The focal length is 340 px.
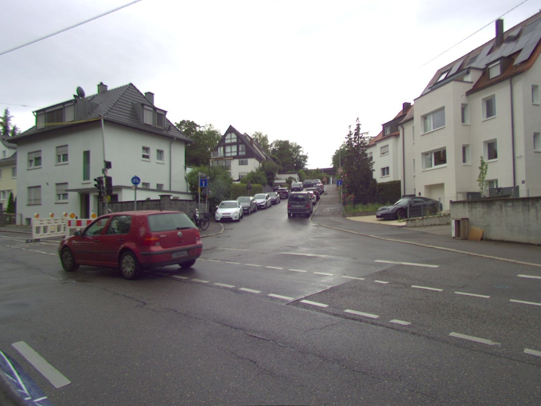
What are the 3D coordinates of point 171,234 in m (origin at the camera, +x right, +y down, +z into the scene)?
(-1.88, 0.58, 6.52)

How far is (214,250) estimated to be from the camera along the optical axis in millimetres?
6866

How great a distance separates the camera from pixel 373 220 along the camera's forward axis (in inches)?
875

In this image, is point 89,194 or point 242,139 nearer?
point 89,194

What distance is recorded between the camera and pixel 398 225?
1779cm

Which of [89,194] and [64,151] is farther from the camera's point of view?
[64,151]

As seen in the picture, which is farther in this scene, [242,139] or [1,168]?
[242,139]

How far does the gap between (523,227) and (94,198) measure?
79.9ft

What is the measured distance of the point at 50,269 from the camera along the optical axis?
9.02 m

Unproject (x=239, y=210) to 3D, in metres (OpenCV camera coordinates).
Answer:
(-2.33, 0.54, 25.54)

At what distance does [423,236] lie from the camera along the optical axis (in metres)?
14.0

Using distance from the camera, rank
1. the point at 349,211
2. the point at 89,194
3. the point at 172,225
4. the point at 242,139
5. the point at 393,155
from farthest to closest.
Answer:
the point at 242,139, the point at 393,155, the point at 349,211, the point at 89,194, the point at 172,225

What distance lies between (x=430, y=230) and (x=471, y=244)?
482 centimetres

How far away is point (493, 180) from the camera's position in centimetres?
2341

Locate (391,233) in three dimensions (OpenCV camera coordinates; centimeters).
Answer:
(561, 138, 1544)

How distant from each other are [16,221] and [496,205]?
118ft

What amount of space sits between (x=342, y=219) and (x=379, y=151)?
81.2ft

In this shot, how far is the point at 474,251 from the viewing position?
9266 millimetres

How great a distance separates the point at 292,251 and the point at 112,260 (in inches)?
215

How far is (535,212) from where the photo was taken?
10.5m

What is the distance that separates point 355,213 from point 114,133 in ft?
63.3

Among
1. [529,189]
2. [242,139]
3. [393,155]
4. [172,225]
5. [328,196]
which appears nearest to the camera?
[172,225]

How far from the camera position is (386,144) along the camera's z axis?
44574mm
